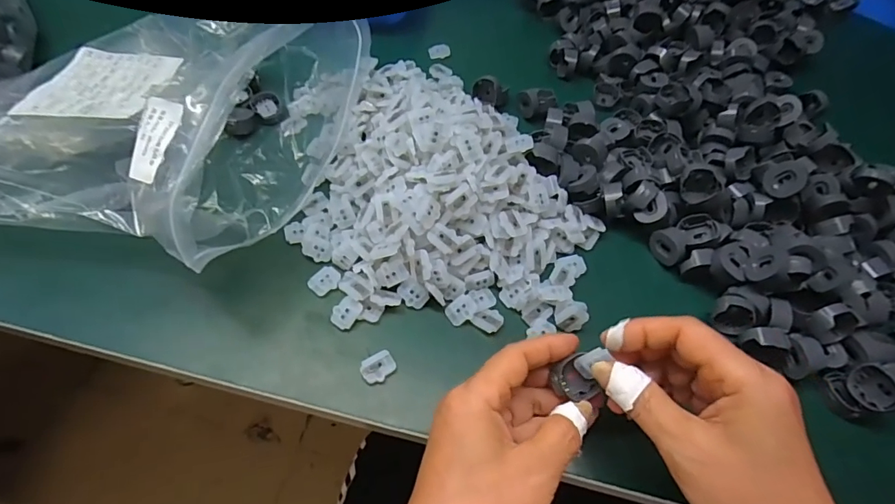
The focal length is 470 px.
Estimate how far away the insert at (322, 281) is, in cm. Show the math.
Edge pixels: (312, 291), (338, 270)
Actual span ≈ 2.4 cm
Apparent span = √((338 - 312)² + (291 - 270)²) = 33 px
Depth = focal length × actual span / apparent span = 470 × 2.4 / 33 = 34.2 cm
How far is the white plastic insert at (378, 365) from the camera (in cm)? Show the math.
Edge pixels: (362, 377), (394, 359)
Actual span ≈ 2.4 cm
Apparent span = √((394 - 362)² + (377 - 359)²) = 37 px
Depth = focal length × actual span / apparent span = 470 × 2.4 / 37 = 30.5 cm
